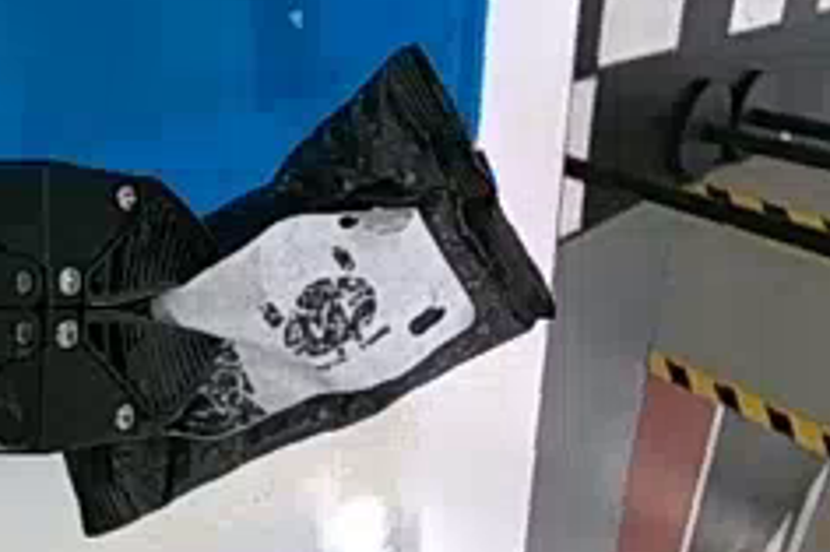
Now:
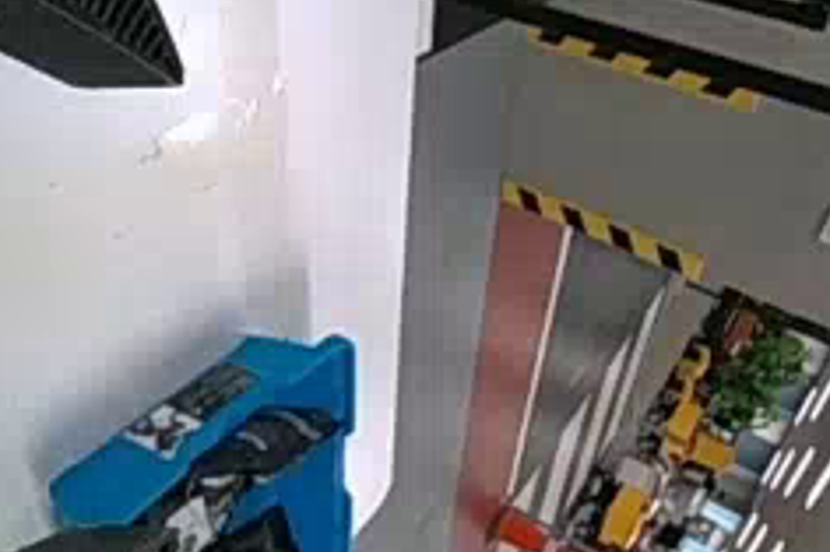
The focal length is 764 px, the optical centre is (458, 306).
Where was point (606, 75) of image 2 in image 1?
[763, 252]
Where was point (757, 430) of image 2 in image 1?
out of view
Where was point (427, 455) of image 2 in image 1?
out of view
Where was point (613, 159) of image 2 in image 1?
[772, 338]
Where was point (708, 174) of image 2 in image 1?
out of view
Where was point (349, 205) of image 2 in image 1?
[471, 460]
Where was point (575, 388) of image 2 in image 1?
out of view
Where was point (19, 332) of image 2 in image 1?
out of view
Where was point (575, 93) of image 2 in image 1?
[730, 268]
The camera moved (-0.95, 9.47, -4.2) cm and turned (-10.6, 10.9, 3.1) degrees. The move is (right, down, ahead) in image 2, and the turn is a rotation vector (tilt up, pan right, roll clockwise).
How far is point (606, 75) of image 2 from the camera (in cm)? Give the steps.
Same point in image 1: (763, 252)
Lens distortion: small
Corrected for the turn = (763, 252) rotated by (10.6, -10.9, -3.1) degrees = (604, 101)
Disparity in y = 101 - 75 = 26 px
Pixels from centre = 101 - 306 = -205 px
Depth = (focal length * move down - pixels from centre * move ahead) / disparity = (764 * 9.47 - (-205) * (-4.2)) / 26 = (7235.08 - 861) / 26 = 6374.08 / 26 = 245.2 cm
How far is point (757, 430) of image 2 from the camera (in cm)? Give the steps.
Same point in image 1: out of view, so can't triangulate
Depth: about 1096.6 cm
